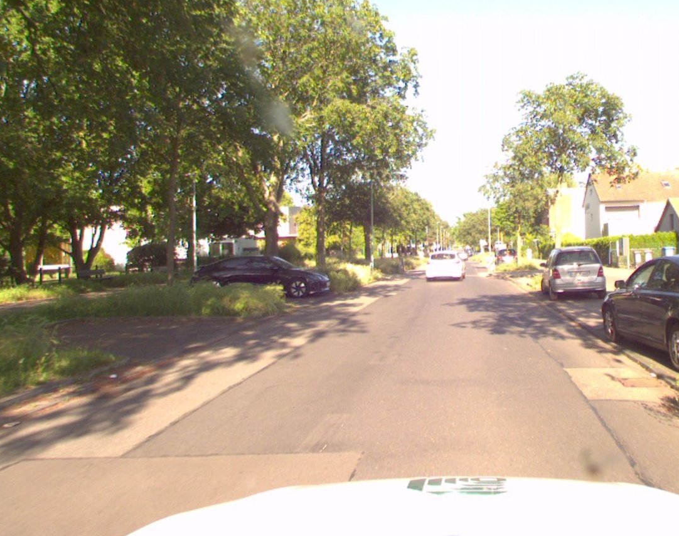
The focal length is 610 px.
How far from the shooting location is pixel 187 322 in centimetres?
1521

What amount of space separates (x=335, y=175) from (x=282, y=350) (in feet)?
91.3

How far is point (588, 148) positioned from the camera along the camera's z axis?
2117 cm

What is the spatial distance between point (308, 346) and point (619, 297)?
16.8 ft

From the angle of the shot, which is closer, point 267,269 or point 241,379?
point 241,379

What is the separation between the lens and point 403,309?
15884 millimetres

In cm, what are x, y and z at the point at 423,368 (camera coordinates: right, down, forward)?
(114, 129, 790)

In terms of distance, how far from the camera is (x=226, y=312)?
15452 mm

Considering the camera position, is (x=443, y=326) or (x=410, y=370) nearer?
(x=410, y=370)

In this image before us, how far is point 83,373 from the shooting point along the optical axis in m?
8.70

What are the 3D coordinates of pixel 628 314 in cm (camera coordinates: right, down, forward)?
(444, 71, 870)

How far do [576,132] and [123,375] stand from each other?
58.5 ft

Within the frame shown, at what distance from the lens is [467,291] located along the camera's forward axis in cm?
2110

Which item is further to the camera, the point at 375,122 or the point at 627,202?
the point at 627,202

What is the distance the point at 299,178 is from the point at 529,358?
25.6 m

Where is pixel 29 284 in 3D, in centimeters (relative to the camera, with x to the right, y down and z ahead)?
(-1154, 60, 2602)

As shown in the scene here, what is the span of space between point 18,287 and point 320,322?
524 inches

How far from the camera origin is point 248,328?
535 inches

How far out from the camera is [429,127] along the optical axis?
3221cm

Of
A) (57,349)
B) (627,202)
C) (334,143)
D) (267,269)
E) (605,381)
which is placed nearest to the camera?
(605,381)

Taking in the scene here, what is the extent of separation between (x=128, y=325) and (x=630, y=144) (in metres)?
18.0

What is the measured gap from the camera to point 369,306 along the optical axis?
17.2 m

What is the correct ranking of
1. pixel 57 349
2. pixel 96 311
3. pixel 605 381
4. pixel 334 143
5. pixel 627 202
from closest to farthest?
pixel 605 381 < pixel 57 349 < pixel 96 311 < pixel 334 143 < pixel 627 202
